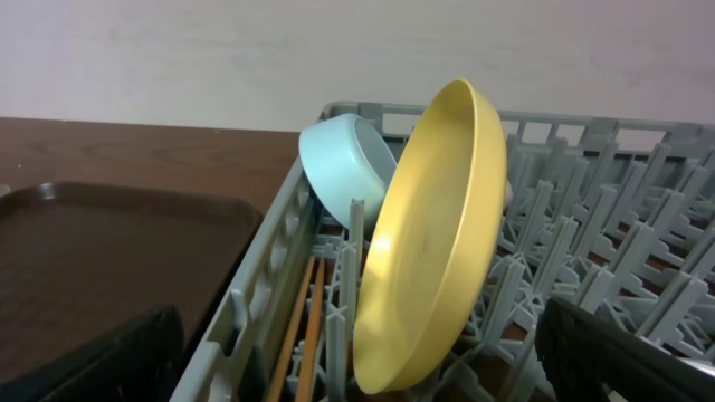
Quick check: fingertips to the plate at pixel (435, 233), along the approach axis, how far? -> ~13.9 cm
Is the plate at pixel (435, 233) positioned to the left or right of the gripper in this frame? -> right
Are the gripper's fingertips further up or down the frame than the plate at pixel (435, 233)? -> down
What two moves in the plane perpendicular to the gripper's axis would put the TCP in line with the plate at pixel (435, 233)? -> right: 5.3 cm, then down: 5.0 cm
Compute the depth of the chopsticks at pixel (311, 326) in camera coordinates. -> ~26.1 cm
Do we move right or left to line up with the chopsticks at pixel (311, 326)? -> left
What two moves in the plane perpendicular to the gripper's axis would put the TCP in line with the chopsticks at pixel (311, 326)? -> left: 3.2 cm, then down: 12.0 cm
